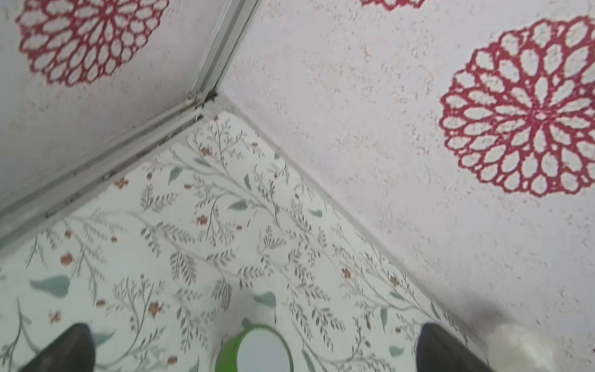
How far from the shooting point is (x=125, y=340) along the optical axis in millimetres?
309

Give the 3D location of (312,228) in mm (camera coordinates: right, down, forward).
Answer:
(18, 56, 514)

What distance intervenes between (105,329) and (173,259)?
89mm

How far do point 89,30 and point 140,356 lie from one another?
285 mm

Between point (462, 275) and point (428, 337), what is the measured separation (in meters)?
0.55

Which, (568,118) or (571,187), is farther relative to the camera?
(571,187)

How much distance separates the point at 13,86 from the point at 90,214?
14.0cm

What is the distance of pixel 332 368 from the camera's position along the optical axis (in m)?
0.41

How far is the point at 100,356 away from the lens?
292mm

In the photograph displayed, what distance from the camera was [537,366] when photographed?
1.440ft

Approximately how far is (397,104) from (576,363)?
0.45 m

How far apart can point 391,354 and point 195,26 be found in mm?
479

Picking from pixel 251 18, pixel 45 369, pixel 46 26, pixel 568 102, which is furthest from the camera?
pixel 251 18

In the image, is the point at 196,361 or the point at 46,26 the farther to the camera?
the point at 196,361

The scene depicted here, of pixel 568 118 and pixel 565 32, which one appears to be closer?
pixel 565 32

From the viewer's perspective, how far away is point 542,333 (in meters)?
0.58

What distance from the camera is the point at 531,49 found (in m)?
0.40

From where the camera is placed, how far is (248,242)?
43.7 cm

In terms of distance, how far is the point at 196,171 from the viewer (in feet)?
1.47

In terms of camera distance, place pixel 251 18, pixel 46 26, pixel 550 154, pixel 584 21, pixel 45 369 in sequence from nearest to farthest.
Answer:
pixel 45 369
pixel 46 26
pixel 584 21
pixel 550 154
pixel 251 18

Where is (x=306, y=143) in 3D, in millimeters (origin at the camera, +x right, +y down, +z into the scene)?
(11, -70, 576)

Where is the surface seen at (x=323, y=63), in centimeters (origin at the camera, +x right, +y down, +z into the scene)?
(3.5, -17.3, 49.6)

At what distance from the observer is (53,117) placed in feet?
1.04
